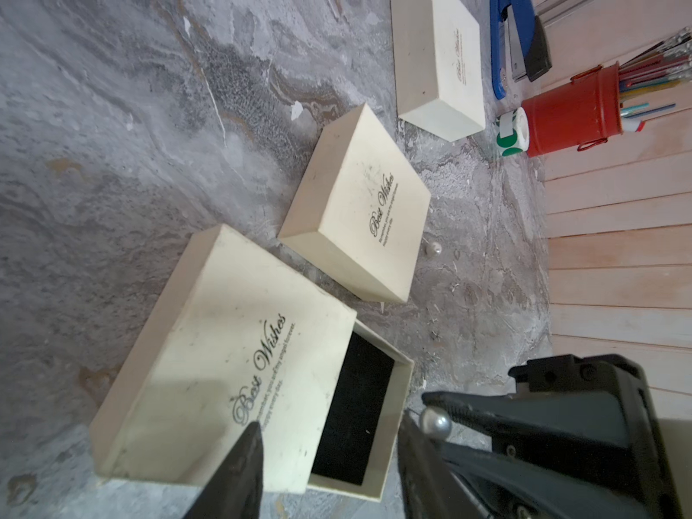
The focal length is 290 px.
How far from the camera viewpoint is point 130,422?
79 mm

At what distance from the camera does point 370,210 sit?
0.16m

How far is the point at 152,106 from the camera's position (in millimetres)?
117

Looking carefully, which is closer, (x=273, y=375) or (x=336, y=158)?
(x=273, y=375)

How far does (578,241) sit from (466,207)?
1.489ft

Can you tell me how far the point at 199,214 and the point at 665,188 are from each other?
2.492 feet

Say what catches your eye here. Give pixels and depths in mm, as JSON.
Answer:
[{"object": "table", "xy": [57, 179], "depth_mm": 95}]

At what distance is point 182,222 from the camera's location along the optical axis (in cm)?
12.3

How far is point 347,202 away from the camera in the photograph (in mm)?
145

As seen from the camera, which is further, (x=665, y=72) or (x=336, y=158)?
(x=665, y=72)

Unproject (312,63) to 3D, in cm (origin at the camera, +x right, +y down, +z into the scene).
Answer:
(-2.1, -11.2, 18.0)

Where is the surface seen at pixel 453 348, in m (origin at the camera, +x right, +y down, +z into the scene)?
(0.106, 0.084, 0.294)

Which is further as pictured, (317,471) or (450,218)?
(450,218)

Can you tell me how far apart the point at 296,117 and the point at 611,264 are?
694mm

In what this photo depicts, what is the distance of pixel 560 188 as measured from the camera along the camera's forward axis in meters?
0.64

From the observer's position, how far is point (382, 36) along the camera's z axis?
233 millimetres

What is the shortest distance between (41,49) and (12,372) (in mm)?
100

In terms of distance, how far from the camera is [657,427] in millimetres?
134
